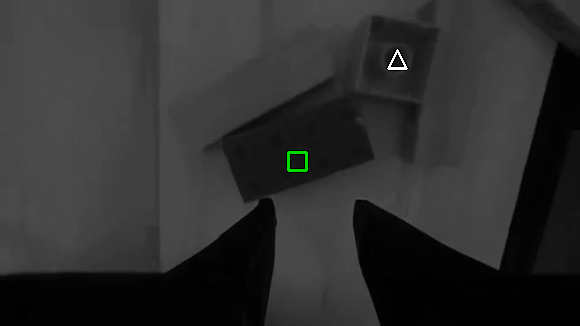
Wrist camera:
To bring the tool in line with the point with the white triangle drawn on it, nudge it right.
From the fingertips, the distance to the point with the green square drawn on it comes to 1 in.
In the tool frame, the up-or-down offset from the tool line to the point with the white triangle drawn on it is 2 in up.
